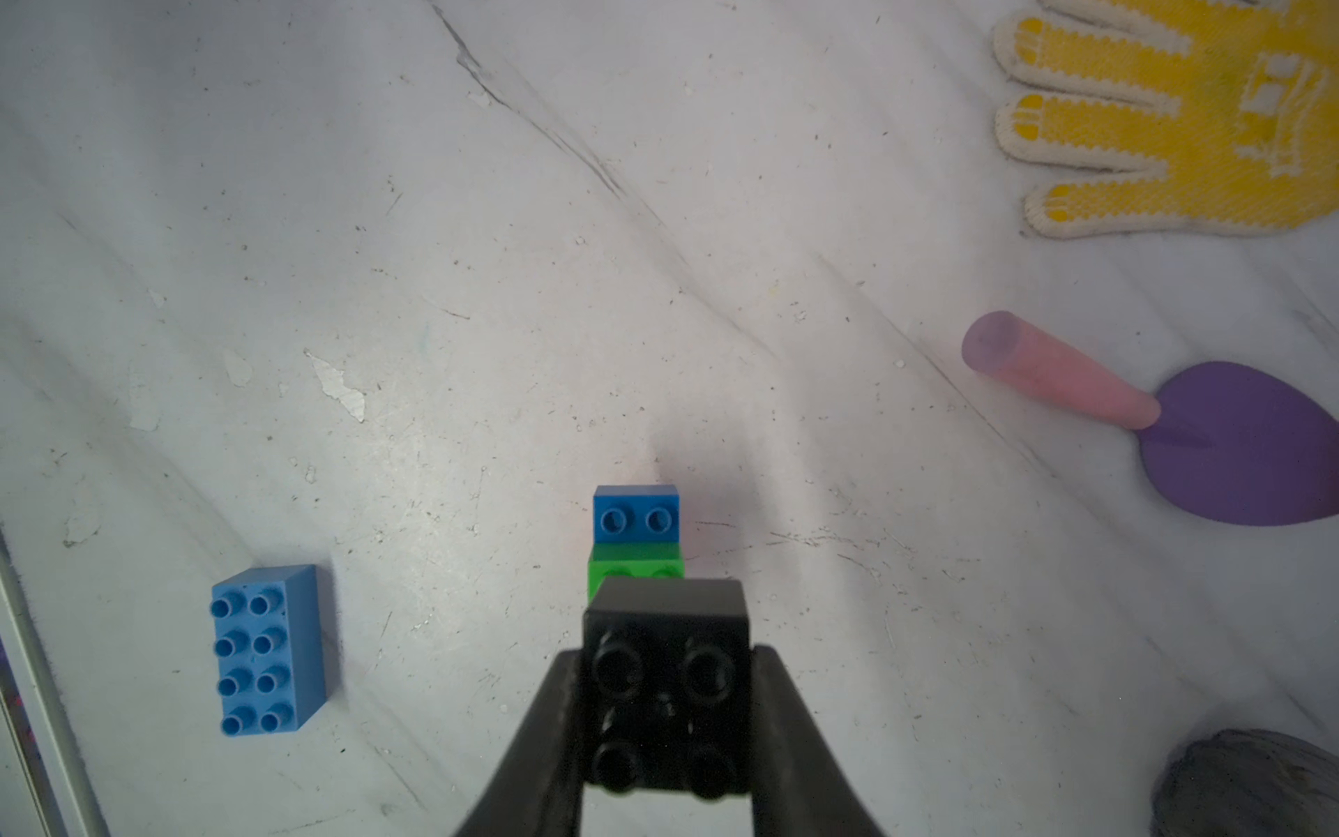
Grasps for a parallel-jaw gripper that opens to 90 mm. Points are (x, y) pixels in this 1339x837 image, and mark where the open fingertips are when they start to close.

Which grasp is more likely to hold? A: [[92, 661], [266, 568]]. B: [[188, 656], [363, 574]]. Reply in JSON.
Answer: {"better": "B", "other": "finger_hits_object"}

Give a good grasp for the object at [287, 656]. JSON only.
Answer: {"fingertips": [[211, 654], [345, 633]]}

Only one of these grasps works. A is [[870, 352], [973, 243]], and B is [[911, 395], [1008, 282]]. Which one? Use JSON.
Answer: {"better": "B", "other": "misses"}

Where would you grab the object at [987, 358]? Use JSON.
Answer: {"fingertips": [[1029, 428], [1064, 335]]}

